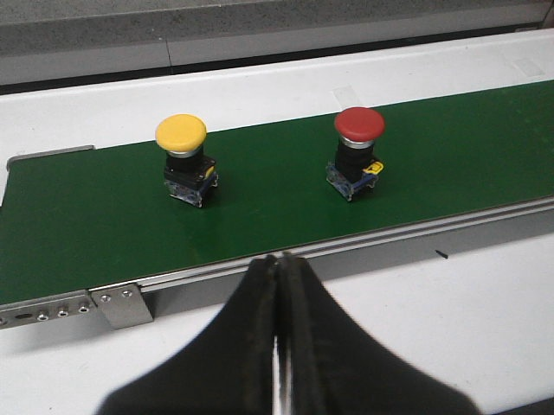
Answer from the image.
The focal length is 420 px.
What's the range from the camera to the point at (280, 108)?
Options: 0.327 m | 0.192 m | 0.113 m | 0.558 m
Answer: 0.558 m
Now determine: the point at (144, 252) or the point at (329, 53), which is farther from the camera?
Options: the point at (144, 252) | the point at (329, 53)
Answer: the point at (329, 53)
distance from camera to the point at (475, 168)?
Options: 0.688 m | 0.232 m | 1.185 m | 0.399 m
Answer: 0.399 m
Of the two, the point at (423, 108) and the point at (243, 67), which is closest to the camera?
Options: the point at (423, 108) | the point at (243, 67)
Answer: the point at (423, 108)
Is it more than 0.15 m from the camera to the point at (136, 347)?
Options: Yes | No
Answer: Yes
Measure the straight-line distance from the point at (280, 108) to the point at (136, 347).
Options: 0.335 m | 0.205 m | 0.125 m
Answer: 0.335 m
